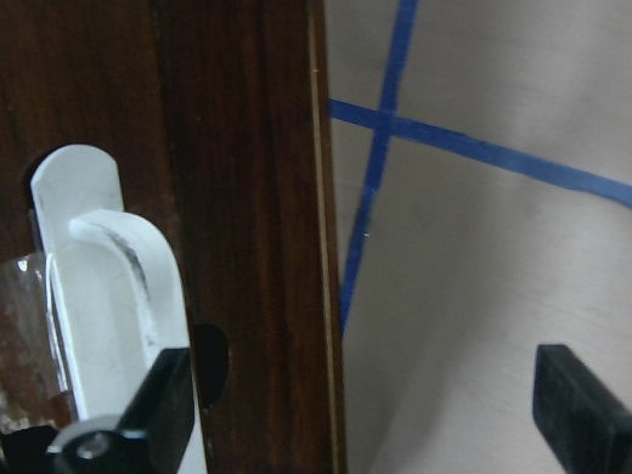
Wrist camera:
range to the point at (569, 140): 24.1 cm
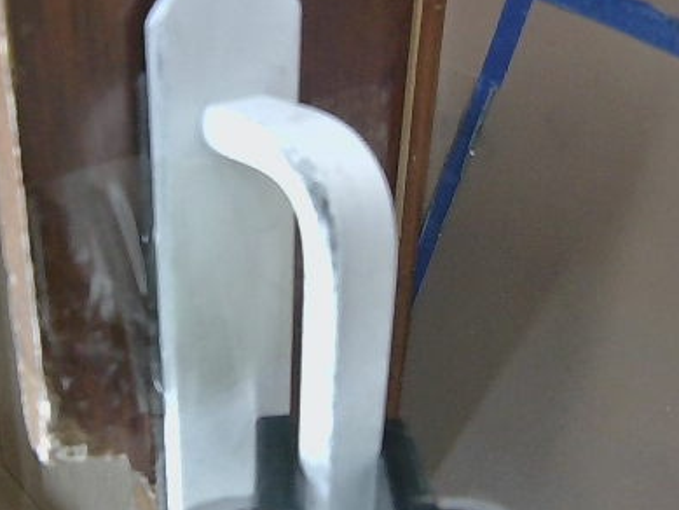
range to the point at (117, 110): 12.4 cm
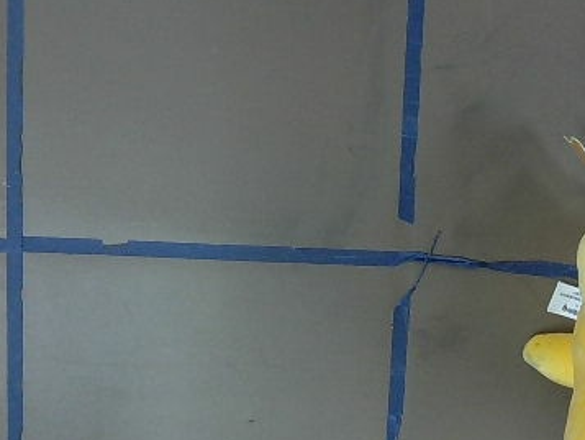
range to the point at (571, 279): 46.0 cm
